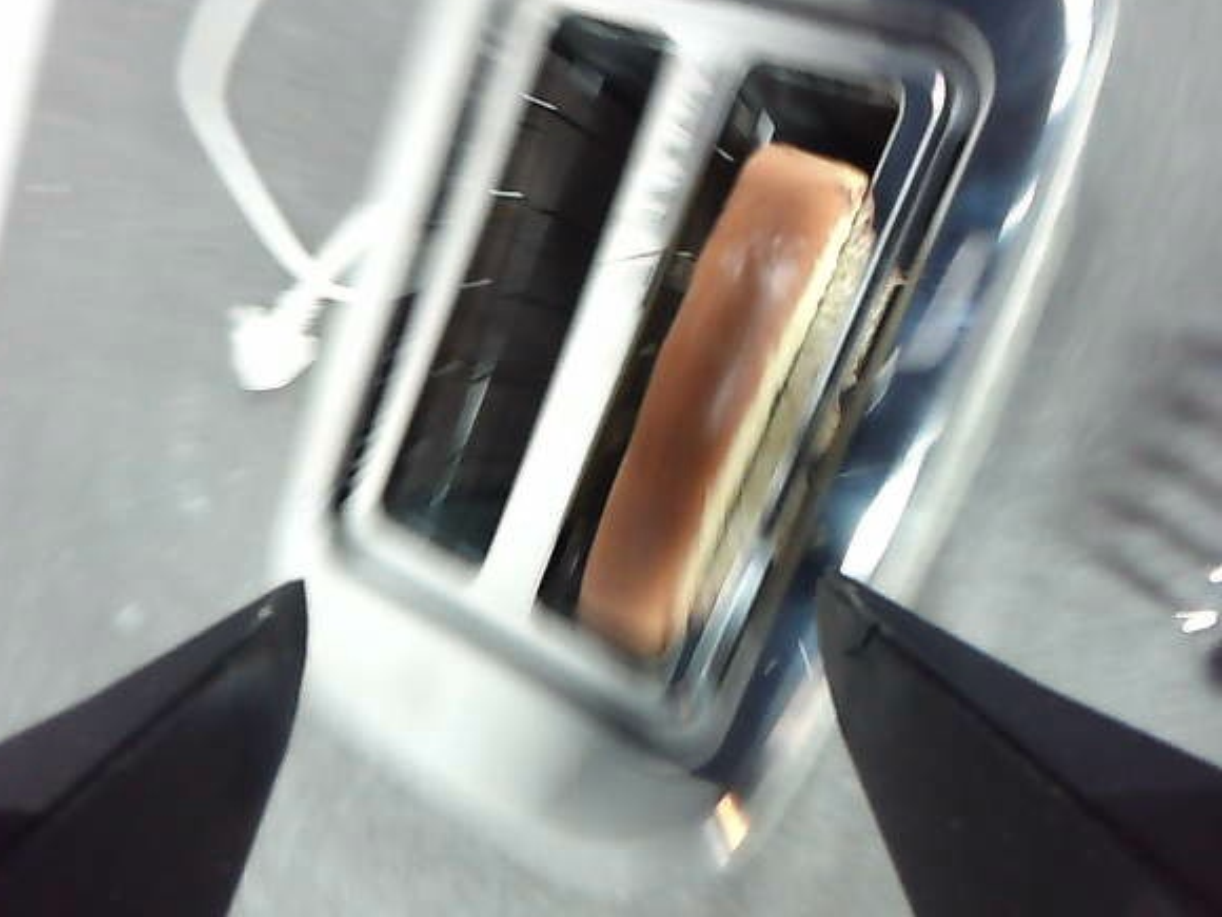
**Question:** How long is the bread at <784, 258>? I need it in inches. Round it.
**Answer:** Around 5 in, longest side.

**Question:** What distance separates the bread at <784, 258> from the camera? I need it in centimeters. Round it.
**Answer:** About 18 cm.

